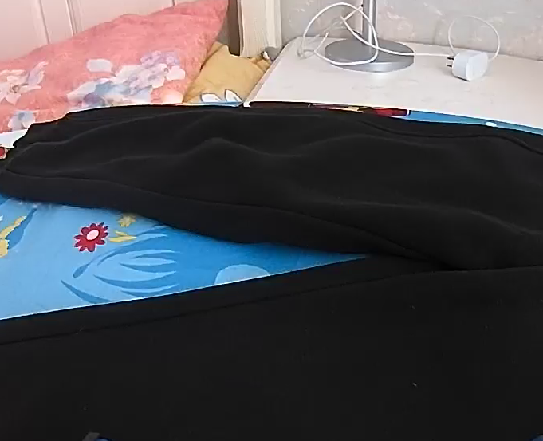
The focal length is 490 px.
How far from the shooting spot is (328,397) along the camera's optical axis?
260 mm

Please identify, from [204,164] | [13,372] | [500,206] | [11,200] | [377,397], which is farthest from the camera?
[11,200]

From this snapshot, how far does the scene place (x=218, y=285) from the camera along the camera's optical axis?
0.349 meters

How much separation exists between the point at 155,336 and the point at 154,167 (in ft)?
0.629

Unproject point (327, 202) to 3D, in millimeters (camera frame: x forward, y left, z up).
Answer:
(361, -41, 13)

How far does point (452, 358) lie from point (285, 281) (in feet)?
0.401

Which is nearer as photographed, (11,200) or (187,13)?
(11,200)

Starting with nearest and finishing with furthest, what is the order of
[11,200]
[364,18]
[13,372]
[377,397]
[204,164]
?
[377,397] < [13,372] < [204,164] < [11,200] < [364,18]

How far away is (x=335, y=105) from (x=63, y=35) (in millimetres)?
699

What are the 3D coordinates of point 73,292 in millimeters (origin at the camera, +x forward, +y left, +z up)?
(359, 155, -51)

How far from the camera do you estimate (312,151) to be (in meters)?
0.427

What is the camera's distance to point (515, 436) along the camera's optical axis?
0.224m

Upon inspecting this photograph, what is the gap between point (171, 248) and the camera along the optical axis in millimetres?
385

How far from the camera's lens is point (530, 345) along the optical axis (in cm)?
26.5

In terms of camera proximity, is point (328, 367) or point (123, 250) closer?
point (328, 367)

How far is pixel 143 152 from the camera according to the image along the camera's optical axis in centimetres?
48.5

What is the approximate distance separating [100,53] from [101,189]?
15.53 inches

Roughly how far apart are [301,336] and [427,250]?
0.355 ft

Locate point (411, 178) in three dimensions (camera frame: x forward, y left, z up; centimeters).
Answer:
(39.5, -11.5, 3.7)

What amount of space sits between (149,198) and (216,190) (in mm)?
65

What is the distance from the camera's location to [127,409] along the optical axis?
0.264m

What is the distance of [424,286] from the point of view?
0.305m
